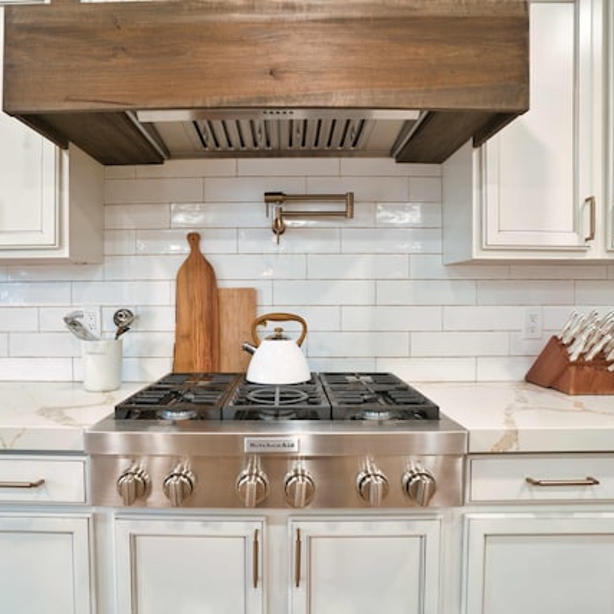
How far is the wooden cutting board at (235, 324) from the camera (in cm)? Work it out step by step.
Edges: (237, 287), (237, 372)
Real span ≈ 31.9 cm
Apparent span = 372 - 287 = 85 px
Focal length ≈ 430 px
Depth = focal length * real span / apparent span = 430 * 31.9 / 85 = 161.4 cm
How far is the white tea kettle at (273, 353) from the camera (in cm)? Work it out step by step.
Edges: (277, 312), (277, 385)
Real span ≈ 22.6 cm
Apparent span = 385 - 312 = 73 px
Depth = focal length * real span / apparent span = 430 * 22.6 / 73 = 133.1 cm
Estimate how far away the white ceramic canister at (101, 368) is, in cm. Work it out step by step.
Edges: (101, 338), (101, 392)
Real span ≈ 17.8 cm
Apparent span = 392 - 338 = 54 px
Depth = focal length * real span / apparent span = 430 * 17.8 / 54 = 141.7 cm
